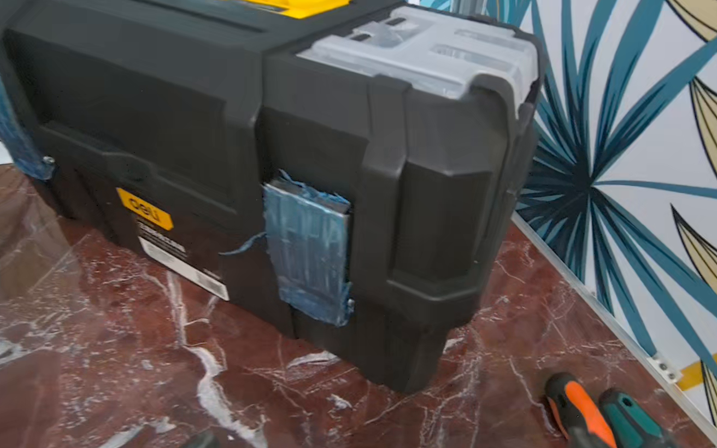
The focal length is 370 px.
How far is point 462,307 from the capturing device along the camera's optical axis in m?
0.166

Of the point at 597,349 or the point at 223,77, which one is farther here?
the point at 597,349

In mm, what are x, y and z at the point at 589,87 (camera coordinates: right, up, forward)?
(225, 123, 343)

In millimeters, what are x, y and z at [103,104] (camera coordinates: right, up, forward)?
(-143, 63, 228)

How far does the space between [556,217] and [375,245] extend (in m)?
0.337

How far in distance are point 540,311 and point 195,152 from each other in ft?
0.907

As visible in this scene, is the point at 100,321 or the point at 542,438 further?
the point at 100,321

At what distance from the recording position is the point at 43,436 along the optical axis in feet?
0.746

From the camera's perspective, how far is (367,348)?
220 mm

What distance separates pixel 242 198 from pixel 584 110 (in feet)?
1.112

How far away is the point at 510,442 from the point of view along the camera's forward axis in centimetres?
21.9

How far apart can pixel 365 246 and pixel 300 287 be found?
0.055 m

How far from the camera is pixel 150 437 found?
0.742 ft

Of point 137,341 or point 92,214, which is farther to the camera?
point 92,214

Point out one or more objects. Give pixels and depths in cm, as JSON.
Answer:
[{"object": "black toolbox", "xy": [228, 146], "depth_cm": 17.8}]

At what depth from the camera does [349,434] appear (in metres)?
0.225

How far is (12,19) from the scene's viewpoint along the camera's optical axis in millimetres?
237

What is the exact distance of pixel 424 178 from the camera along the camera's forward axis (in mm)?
140
